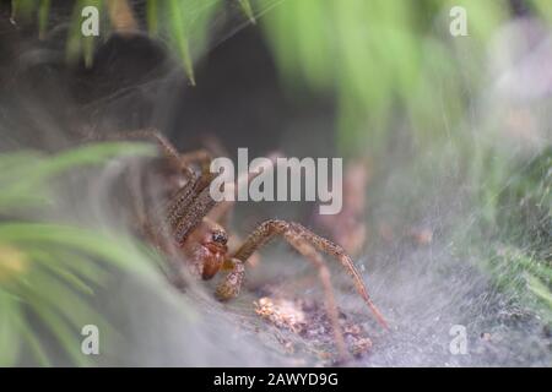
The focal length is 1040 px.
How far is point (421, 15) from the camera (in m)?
0.092
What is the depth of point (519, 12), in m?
0.092
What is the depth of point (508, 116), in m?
0.095
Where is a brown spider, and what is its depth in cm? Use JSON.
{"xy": [210, 235], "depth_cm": 9.8}
